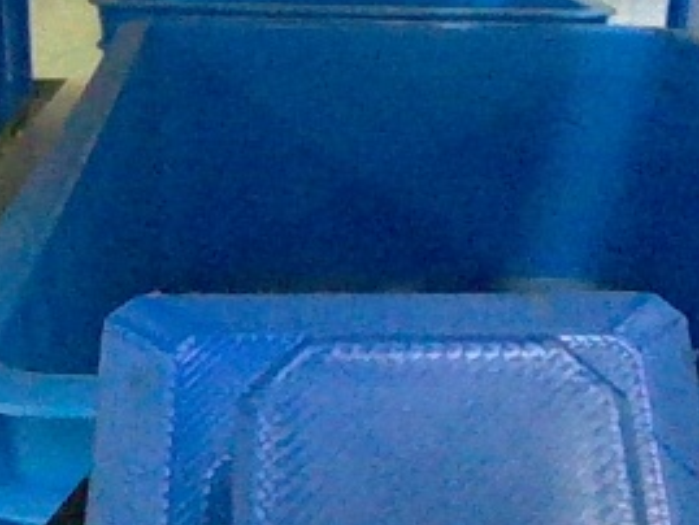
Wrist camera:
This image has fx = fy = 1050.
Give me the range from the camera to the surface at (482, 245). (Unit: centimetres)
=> 64.7 centimetres
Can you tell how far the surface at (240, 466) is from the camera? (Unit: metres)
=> 0.066 metres
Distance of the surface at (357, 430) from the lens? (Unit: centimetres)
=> 6.7 centimetres
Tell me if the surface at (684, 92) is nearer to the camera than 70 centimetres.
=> Yes
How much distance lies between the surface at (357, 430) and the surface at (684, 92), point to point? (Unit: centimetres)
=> 54.9 centimetres
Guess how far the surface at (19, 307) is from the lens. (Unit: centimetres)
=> 24.0 centimetres
